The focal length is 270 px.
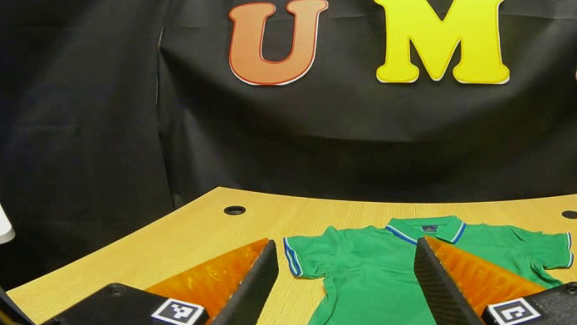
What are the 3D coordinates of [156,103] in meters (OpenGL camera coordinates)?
(-0.457, 0.201, -0.808)

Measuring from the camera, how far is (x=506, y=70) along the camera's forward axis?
0.421 m

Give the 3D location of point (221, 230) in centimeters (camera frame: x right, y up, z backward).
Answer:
(-15.1, -17.0, -55.6)

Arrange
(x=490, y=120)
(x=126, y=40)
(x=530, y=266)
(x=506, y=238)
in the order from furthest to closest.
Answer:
(x=126, y=40) → (x=490, y=120) → (x=506, y=238) → (x=530, y=266)

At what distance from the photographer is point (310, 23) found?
0.630 meters

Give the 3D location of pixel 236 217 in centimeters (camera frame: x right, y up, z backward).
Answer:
(-12.7, -14.8, -61.4)

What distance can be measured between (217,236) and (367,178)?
0.415m

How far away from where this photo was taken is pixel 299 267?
0.424m

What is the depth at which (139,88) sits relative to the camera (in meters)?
0.743

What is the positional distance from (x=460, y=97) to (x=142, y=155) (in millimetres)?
943

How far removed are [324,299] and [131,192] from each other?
713 mm

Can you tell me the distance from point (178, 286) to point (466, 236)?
0.516m

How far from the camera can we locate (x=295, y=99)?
68.5 centimetres

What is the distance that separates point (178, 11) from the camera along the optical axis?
724 millimetres

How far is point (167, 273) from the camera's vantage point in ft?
1.309

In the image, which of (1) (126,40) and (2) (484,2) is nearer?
(2) (484,2)

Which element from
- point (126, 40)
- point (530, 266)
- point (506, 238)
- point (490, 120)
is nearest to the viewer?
point (530, 266)

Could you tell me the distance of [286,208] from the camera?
0.656m

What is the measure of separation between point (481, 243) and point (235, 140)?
0.705 m

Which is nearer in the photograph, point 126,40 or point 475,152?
point 475,152

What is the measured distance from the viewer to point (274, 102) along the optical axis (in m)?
0.702

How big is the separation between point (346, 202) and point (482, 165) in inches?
14.67

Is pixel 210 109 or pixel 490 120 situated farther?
pixel 210 109
